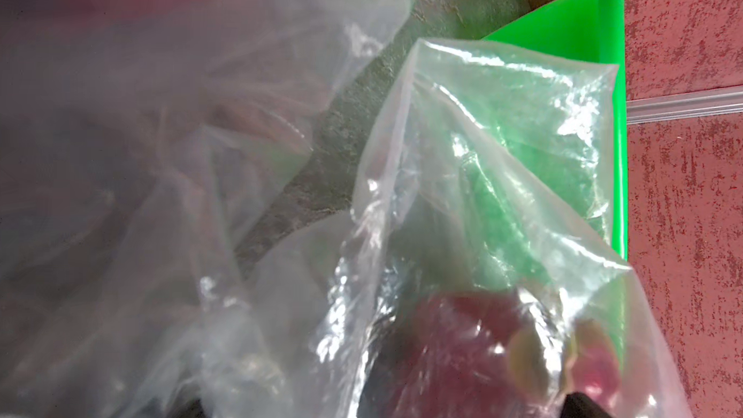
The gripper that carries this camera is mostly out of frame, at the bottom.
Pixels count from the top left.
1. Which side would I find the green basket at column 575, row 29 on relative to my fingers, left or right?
right
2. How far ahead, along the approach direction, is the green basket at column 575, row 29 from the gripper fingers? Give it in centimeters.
12.7
